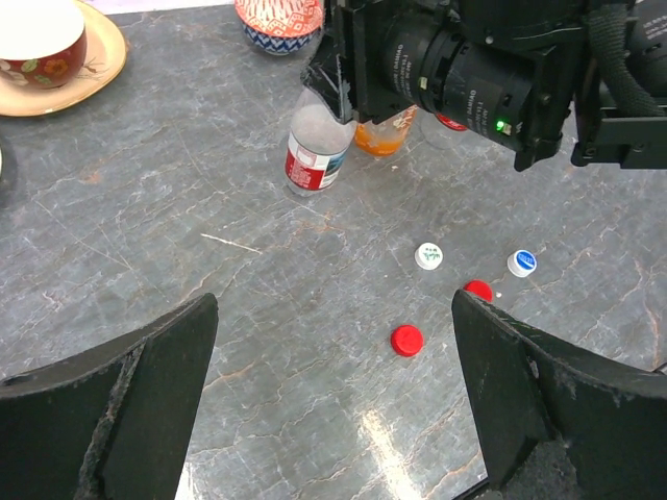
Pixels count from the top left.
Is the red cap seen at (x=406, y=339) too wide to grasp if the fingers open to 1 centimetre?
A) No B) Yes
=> B
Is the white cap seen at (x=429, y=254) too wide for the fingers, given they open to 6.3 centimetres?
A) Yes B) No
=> B
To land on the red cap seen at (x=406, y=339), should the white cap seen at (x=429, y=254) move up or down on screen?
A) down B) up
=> A
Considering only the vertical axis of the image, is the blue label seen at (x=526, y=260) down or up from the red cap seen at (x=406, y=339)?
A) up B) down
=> A
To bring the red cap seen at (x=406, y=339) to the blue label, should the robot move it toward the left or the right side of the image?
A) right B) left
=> A
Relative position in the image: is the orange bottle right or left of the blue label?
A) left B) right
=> A
